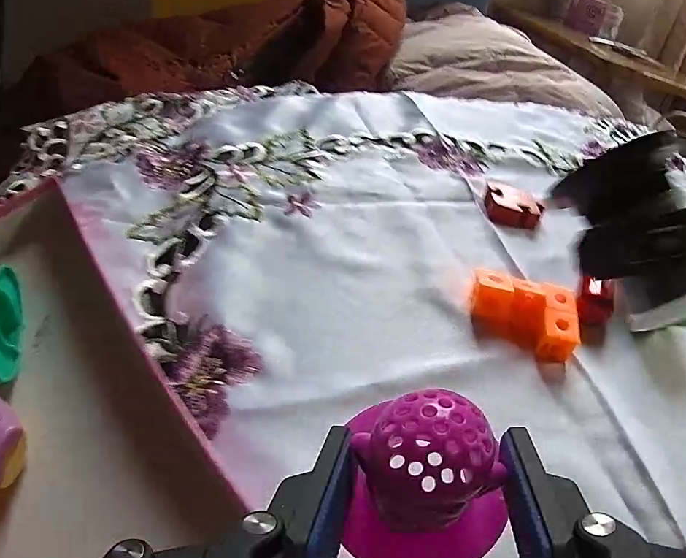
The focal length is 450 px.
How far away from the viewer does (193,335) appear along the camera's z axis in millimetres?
216

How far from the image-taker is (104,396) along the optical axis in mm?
185

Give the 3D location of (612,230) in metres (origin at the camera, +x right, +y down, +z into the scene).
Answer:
(0.086, -0.018, 0.126)

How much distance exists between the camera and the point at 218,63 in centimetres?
59.1

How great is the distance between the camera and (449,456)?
0.087m

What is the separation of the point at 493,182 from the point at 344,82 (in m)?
0.356

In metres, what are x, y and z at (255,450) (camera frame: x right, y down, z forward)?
(-0.038, 0.069, 0.174)

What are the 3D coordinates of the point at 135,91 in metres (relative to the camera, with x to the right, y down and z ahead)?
(-0.299, -0.261, 0.543)

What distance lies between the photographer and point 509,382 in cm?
20.8

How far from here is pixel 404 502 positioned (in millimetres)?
88

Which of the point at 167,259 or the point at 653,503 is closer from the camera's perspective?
the point at 653,503

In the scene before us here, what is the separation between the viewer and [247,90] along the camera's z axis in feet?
1.474

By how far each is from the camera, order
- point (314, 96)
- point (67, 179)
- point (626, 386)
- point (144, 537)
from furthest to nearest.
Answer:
point (314, 96) > point (67, 179) > point (626, 386) > point (144, 537)

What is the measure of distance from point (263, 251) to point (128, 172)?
15.6 centimetres

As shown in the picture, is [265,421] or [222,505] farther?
[265,421]

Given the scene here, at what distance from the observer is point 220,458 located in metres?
0.170

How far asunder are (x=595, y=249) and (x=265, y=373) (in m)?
0.149

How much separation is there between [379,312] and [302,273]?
5.0 cm

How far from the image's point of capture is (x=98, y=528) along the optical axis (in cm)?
14.2

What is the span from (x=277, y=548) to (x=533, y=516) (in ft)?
0.161

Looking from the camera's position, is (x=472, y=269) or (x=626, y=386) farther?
(x=472, y=269)

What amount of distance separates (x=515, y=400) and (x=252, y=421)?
0.124 meters

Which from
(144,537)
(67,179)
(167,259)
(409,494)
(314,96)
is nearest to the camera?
(409,494)
